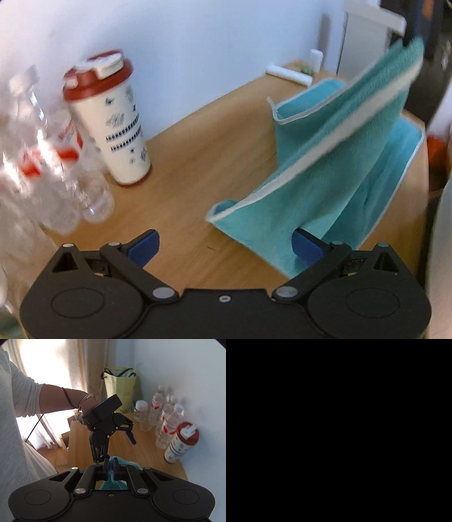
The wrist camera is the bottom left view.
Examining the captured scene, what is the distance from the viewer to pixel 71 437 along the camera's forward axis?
0.50 meters

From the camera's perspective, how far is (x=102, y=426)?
10.68 inches

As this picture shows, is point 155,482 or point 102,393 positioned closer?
point 155,482

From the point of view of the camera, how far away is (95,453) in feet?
0.88

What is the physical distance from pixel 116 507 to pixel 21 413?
37.1 centimetres

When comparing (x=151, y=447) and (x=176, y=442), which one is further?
(x=151, y=447)

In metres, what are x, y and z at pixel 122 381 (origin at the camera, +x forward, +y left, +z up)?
(0.495, -0.066, 0.283)

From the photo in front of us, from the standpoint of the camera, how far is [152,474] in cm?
7.3

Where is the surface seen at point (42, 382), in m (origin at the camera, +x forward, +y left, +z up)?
(0.735, 0.624, 0.491)

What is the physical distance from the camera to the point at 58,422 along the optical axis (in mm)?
1057

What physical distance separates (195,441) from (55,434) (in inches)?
49.38

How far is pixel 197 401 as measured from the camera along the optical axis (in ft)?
0.79

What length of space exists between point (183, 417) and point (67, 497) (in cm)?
42.6

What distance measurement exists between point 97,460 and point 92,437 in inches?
2.37

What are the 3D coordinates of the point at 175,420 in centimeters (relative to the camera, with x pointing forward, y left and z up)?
(31.2, -22.5, 5.1)

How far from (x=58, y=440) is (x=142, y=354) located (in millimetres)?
1223

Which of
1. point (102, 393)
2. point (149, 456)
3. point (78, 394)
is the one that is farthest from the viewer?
point (102, 393)

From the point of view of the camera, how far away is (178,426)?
0.29 meters

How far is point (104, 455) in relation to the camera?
0.905 feet

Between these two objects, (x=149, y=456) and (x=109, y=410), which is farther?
(x=149, y=456)

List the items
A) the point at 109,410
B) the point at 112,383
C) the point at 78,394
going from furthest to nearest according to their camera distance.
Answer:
the point at 112,383
the point at 78,394
the point at 109,410

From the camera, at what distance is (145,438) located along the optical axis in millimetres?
467

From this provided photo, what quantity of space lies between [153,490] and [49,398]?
332mm
